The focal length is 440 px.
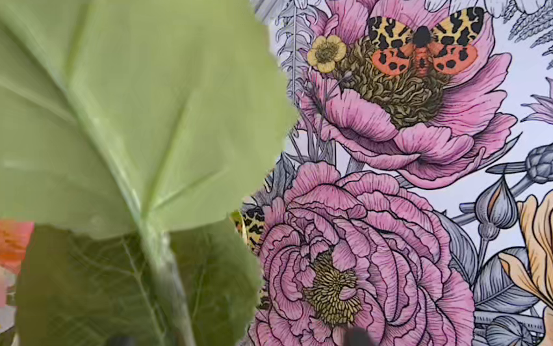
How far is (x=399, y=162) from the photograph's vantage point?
0.660m

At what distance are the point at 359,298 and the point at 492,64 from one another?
365mm

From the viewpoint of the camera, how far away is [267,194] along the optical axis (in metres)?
0.763

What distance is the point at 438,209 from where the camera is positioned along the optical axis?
2.102ft

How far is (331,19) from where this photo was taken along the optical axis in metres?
0.694

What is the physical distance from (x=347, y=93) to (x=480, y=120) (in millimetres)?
189

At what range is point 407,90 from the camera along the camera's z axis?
25.52 inches

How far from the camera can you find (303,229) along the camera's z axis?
2.407 feet

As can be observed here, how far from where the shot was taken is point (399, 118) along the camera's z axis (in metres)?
0.657

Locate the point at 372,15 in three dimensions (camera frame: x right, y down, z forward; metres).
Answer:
(0.145, -0.229, 0.665)

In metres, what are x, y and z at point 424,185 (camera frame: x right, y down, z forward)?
(0.207, 0.012, 0.646)

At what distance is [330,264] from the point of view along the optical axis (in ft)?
2.349

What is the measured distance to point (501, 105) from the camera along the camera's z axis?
597 millimetres

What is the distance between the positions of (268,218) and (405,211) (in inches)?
8.89

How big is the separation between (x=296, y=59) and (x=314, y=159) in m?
0.158

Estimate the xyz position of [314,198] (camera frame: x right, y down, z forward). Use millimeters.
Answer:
(57, 34, 724)
